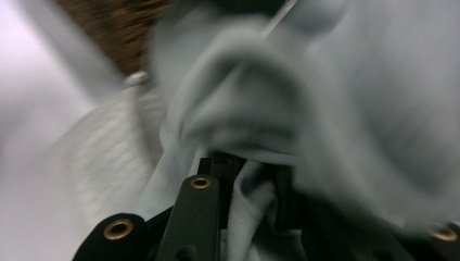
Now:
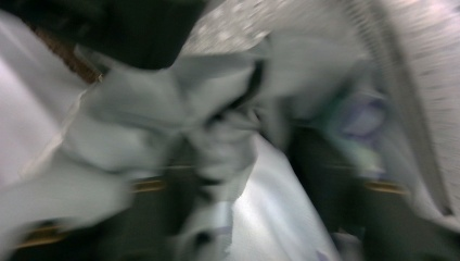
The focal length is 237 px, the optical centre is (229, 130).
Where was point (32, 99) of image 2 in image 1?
[85, 91]
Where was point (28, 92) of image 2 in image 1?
[83, 85]
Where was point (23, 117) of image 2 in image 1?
[78, 106]
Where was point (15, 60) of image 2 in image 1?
[72, 58]
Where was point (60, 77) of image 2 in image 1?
[108, 75]
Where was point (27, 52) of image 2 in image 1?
[82, 52]
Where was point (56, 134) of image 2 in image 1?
[105, 121]
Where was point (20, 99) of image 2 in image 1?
[76, 90]
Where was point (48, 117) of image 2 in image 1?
[98, 107]
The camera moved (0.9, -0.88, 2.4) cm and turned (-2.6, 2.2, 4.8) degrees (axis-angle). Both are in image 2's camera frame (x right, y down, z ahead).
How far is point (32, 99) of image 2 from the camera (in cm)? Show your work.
Match in image 1: (85, 91)
Lens distortion: small
Without the rotation = (85, 91) rotated by (2.6, -2.2, -4.8) degrees = (68, 92)
Shift in x = 68 - 32 = 36 px
Pixels from centre = 68 - 229 = -161 px
Depth = (focal length * move right - pixels from centre * move ahead) / shift = (237 * 0.9 - (-161) * 2.4) / 36 = (213.3 - (-386.4)) / 36 = 599.7 / 36 = 16.7 cm
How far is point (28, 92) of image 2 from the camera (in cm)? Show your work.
Match in image 1: (83, 85)
Lens distortion: small
Without the rotation = (83, 85) rotated by (2.6, -2.2, -4.8) degrees = (65, 86)
Shift in x = 65 - 28 = 37 px
Pixels from centre = 65 - 229 = -164 px
Depth = (focal length * move right - pixels from centre * move ahead) / shift = (237 * 0.9 - (-164) * 2.4) / 37 = (213.3 - (-393.6)) / 37 = 606.9 / 37 = 16.4 cm
